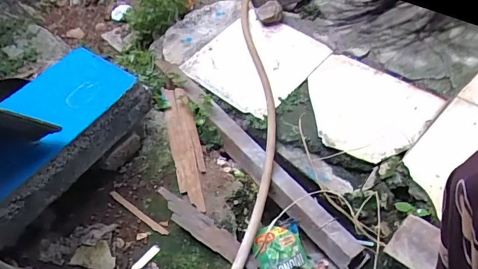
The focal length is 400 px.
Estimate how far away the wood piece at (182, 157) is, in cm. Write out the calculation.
Endpoints: (177, 87), (202, 212)
True size ≈ 27.3 cm
Size in the image = √((202 - 177)² + (212 - 87)²) = 127 px
Depth = focal length × true size / size in the image = 400 × 27.3 / 127 = 86.0 cm
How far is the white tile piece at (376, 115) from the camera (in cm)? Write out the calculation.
Endpoints: (307, 78), (425, 128)
True size ≈ 29.1 cm
Size in the image = √((425 - 307)² + (128 - 78)²) = 128 px
Depth = focal length × true size / size in the image = 400 × 29.1 / 128 = 90.9 cm
